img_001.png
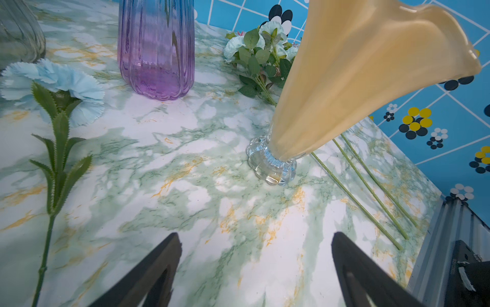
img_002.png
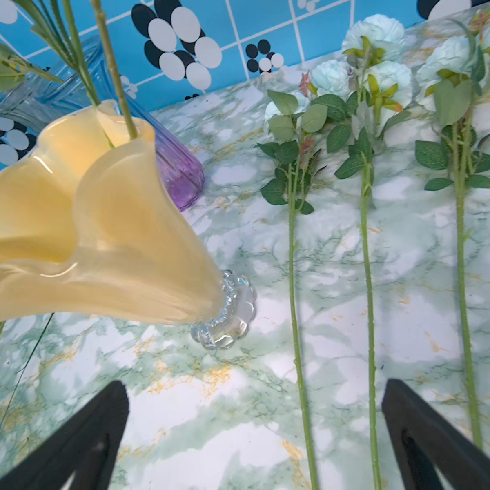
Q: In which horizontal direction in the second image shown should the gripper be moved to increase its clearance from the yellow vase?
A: right
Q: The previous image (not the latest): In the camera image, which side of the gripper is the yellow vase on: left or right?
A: right
